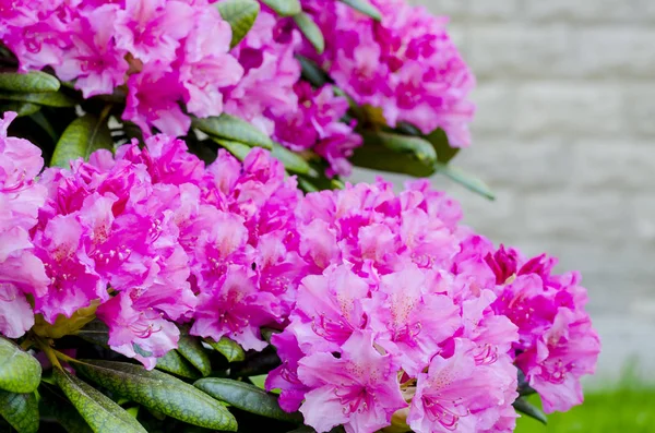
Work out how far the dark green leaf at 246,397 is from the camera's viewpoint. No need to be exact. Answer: Somewhere near 107 cm.
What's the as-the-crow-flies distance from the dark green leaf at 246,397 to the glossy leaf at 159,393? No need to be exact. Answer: It comes to 7 cm.
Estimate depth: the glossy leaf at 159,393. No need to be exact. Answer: Estimated at 103 cm.
